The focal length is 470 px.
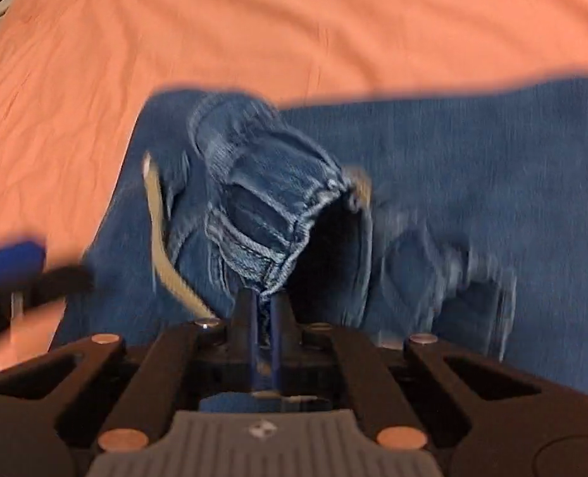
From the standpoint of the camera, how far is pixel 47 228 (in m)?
0.408

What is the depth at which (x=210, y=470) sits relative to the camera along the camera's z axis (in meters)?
0.053

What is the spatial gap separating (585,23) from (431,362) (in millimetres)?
333

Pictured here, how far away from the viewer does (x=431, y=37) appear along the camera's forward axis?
1.089 ft

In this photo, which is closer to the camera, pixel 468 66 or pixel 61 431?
pixel 61 431

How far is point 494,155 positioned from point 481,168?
0.012 meters

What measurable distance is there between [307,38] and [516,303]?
0.283 metres

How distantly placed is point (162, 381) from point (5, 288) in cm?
13.0

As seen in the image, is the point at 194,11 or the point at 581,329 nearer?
the point at 581,329

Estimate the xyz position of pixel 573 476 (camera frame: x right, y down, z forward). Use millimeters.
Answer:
(37, 32, 49)

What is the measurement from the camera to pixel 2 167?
0.493 m

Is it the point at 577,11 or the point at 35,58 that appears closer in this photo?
the point at 577,11

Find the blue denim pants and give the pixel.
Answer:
(491, 170)

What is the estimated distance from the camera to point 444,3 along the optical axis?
345mm

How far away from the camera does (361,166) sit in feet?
0.998

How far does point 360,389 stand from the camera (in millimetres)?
73

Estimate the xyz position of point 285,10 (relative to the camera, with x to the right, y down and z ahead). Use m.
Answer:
(-0.007, -0.221, 0.418)

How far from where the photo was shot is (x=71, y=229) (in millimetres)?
393

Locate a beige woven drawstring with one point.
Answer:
(160, 233)
